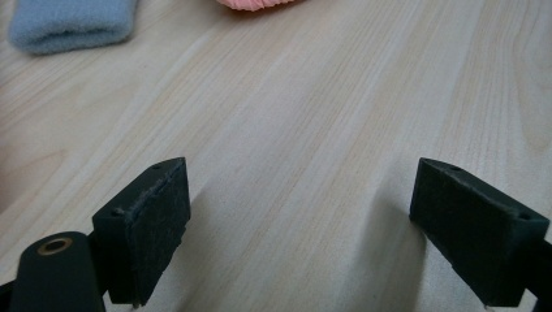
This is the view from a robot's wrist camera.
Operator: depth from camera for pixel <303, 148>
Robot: Approximately 11.6 centimetres.
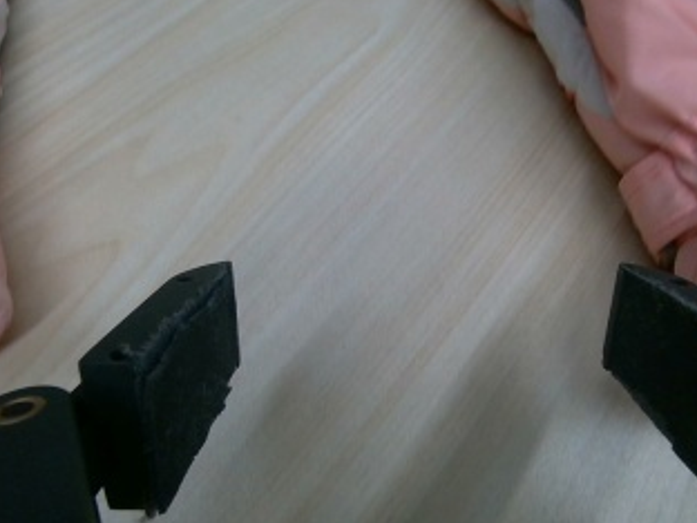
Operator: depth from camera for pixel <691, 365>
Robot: Approximately 7.1 centimetres.
